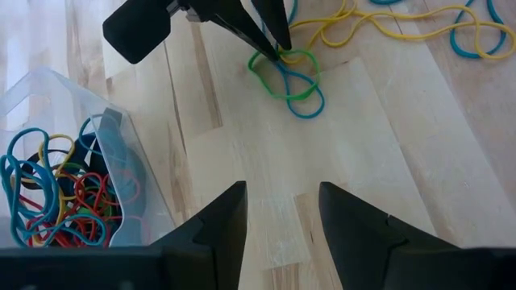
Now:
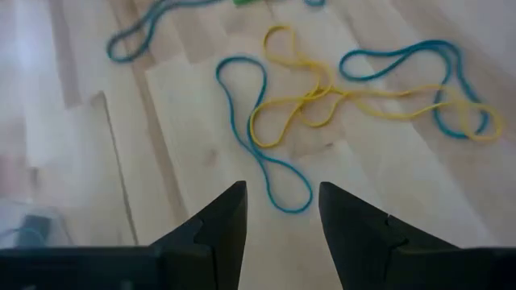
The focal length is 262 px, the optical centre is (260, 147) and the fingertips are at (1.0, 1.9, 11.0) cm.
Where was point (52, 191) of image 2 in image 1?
[121, 94]
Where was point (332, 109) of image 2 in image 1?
[352, 30]
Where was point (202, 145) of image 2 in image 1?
[236, 62]
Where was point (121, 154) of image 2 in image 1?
[172, 66]
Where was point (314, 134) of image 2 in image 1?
[332, 52]
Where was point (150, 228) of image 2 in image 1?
[195, 127]
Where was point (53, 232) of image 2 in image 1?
[124, 123]
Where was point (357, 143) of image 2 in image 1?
[371, 61]
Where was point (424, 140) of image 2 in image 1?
[435, 60]
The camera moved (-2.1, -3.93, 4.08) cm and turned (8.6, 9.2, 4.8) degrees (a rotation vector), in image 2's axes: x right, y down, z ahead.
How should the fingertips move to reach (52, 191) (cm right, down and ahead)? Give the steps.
Match in image 1: (121, 94)
Lens distortion: small
Corrected for the turn = (121, 94) rotated by (-8.6, -9.2, -4.8) degrees = (62, 145)
Shift in y = 145 − 191 = -46 px
Pixels from centre = 145 − 147 = -2 px
Depth = (focal length × move down − pixels from centre × move ahead) ÷ shift = (262 × (-3.93) − (-2) × 4.08) ÷ (-46) = (-1029.66 − (-8.16)) ÷ (-46) = -1021.5 ÷ (-46) = 22.2 cm
Right of the camera ≈ -17.9 cm
Down from the camera ≈ 3.8 cm
Offset = (right, down, depth) − fingertips = (-17.9, 3.8, 22.2) − (1.0, 1.9, 11.0) = (-18.9, 1.9, 11.2) cm
Between the fingers? no
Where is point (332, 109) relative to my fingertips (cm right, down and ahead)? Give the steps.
Match in image 1: (352, 30)
Lens distortion: small
Corrected for the turn = (352, 30) rotated by (-8.6, -9.2, -4.8) degrees = (296, 73)
Shift in x = 296 − 332 = -36 px
Pixels from centre = 296 − 260 = 36 px
Depth = (focal length × move right − pixels from centre × move ahead) ÷ shift = (262 × (-2.1) − 36 × 4.08) ÷ (-36) = (-550.2 − 146.88) ÷ (-36) = -697.08 ÷ (-36) = 19.4 cm
Right of the camera = (x − centre x) × depth ÷ focal length = (332 − 260) × 19.4 ÷ 262 = 5.3 cm
Down from the camera = (y − centre y) × depth ÷ focal length = (109 − 147) × 19.4 ÷ 262 = -2.8 cm
Offset = (right, down, depth) − fingertips = (5.3, -2.8, 19.4) − (1.0, 1.9, 11.0) = (4.3, -4.7, 8.4) cm
Between the fingers? no
